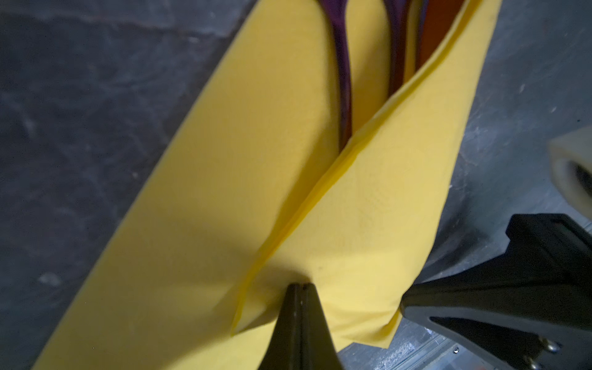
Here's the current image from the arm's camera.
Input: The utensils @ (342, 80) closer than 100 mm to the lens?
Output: yep
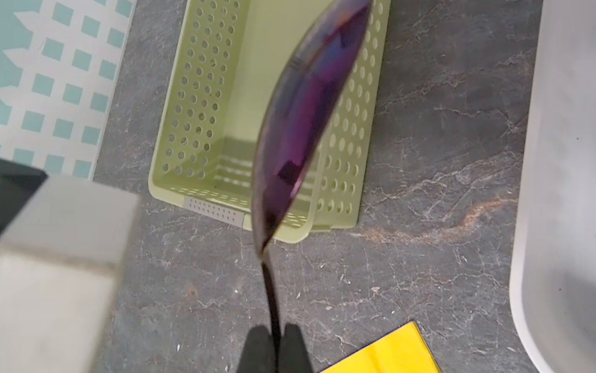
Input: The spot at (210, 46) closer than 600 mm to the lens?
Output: yep
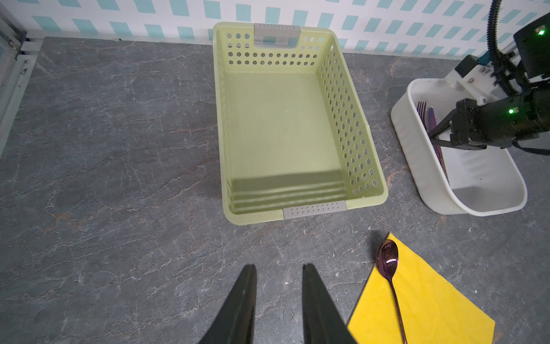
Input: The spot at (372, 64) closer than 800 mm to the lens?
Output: yep
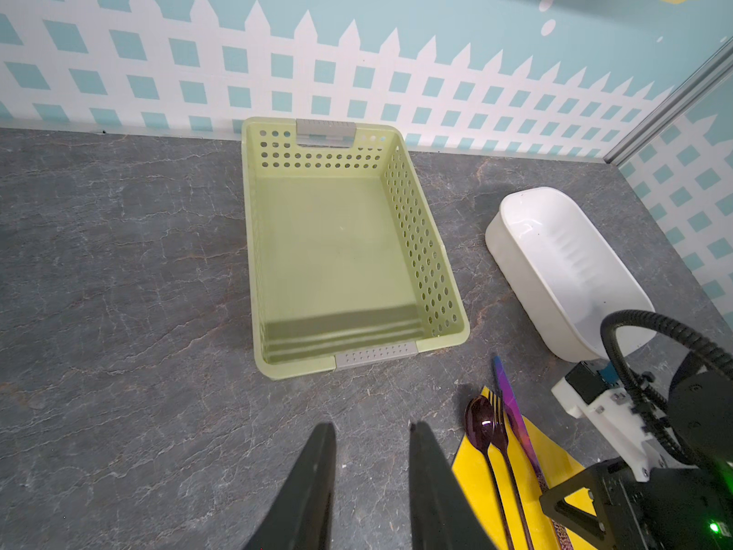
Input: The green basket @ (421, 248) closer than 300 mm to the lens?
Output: nope
